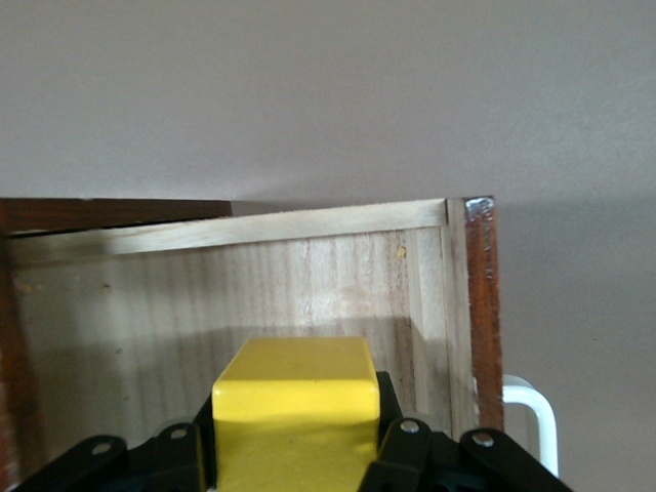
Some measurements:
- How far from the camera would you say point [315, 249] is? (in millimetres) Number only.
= 174
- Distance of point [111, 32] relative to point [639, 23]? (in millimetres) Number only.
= 386
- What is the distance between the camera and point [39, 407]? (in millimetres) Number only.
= 125
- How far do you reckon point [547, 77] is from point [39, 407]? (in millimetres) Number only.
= 338
